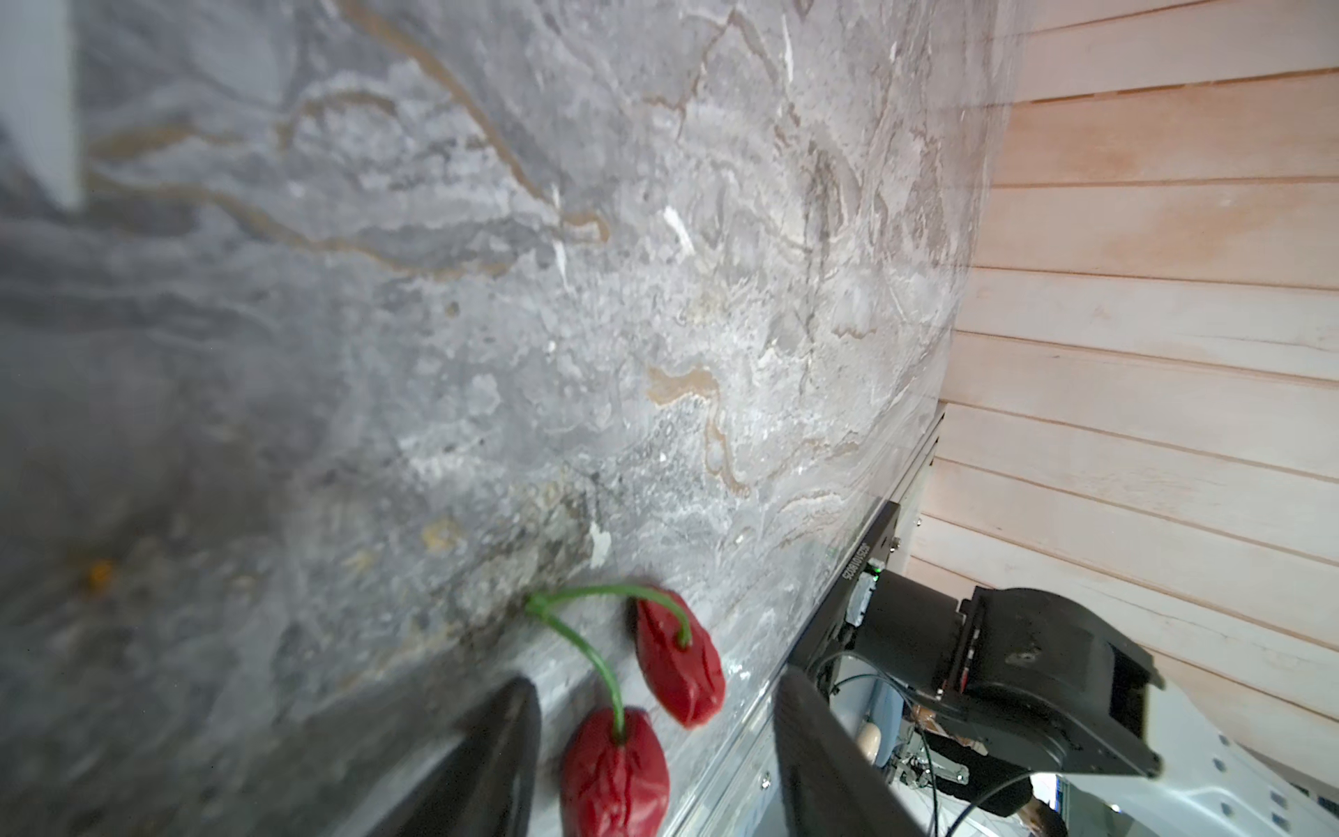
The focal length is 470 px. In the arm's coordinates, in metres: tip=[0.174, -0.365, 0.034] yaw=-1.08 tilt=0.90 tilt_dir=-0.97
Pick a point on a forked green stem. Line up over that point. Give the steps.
Forked green stem: pixel (539, 602)
Spot straight below the gripper: (590, 658)
Gap right in the image ≈ -0.009 m
Gap up in the image ≈ 0.019 m
Image right, in the arm's axes = (cos(yaw), sin(yaw)) = (cos(-1.08), sin(-1.08)) = (0.471, -0.882)
Image up, in the arm's axes = (-sin(yaw), cos(yaw)) = (0.882, 0.471)
Move = gap right * image right + gap up * image up = -0.009 * (0.471, -0.882) + 0.019 * (0.882, 0.471) = (0.013, 0.017) m
Goal = tip + move = (0.174, -0.365) + (0.013, 0.017) = (0.187, -0.348) m
Distance to move = sqrt(0.013^2 + 0.017^2) = 0.021 m
Lined up to begin with (within 0.02 m)? 0.021 >= 0.02, so no
